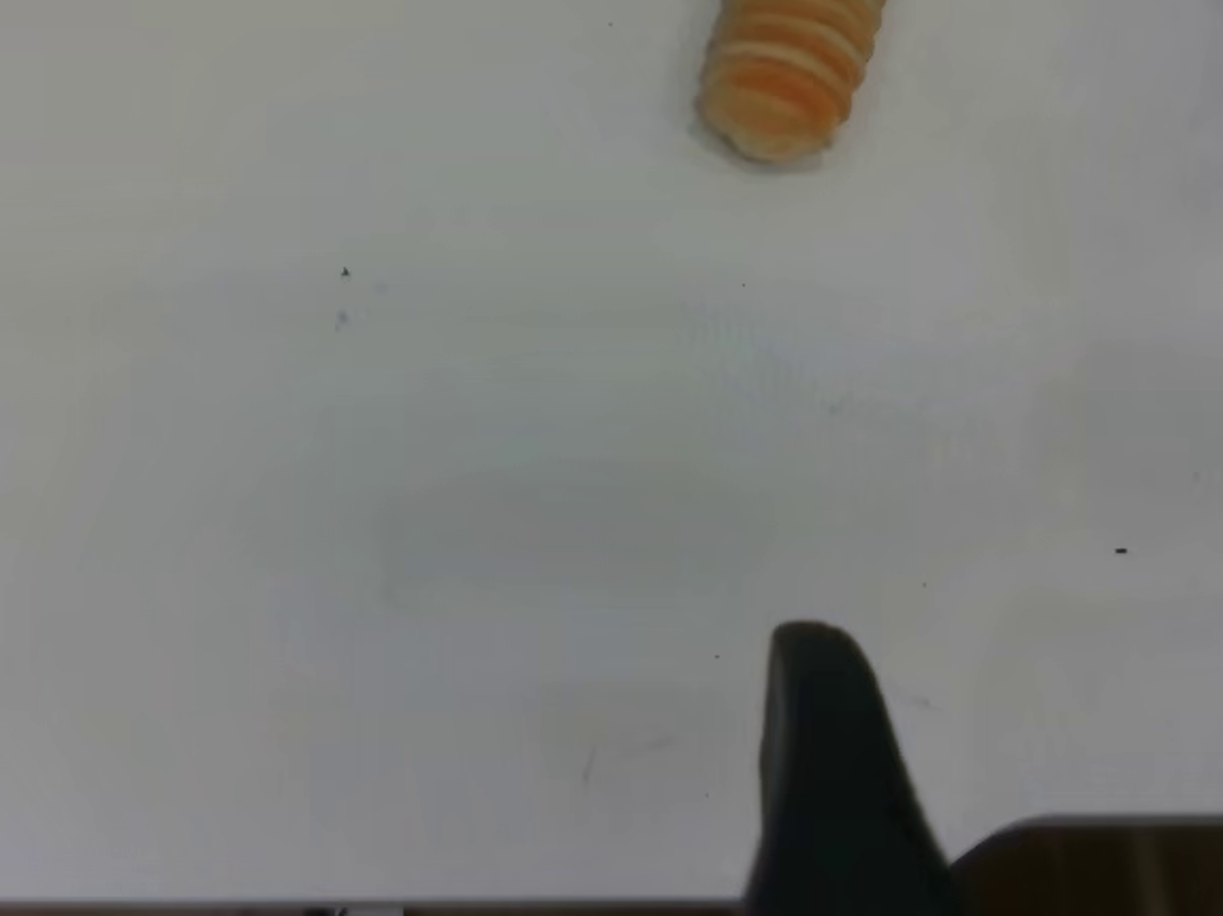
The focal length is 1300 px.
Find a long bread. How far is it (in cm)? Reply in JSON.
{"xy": [801, 26], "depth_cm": 50.8}
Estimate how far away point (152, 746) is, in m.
0.43
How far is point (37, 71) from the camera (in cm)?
56.1
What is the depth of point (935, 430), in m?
0.48
